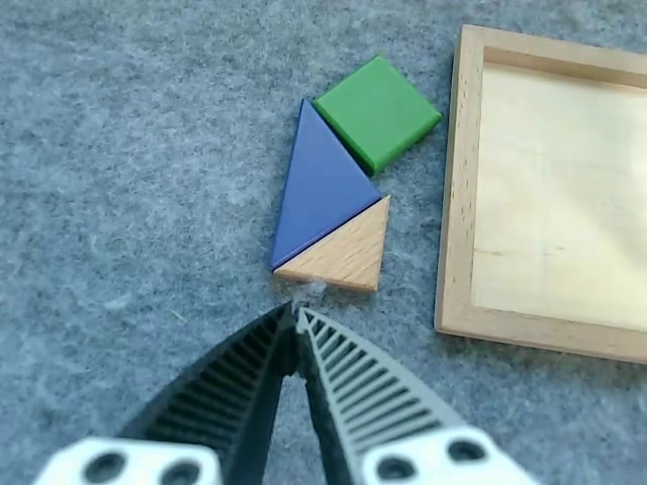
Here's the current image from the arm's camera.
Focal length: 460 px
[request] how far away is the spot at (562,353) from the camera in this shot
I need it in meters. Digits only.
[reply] 0.152
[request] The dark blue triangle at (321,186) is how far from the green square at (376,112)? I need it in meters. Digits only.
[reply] 0.034
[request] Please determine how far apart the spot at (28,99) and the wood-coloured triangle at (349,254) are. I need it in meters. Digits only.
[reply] 0.120
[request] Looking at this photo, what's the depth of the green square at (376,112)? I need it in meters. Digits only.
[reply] 0.160
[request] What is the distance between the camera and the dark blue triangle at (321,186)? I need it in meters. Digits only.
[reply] 0.152
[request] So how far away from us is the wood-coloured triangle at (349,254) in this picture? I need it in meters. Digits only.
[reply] 0.146
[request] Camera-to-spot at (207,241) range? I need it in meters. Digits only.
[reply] 0.147
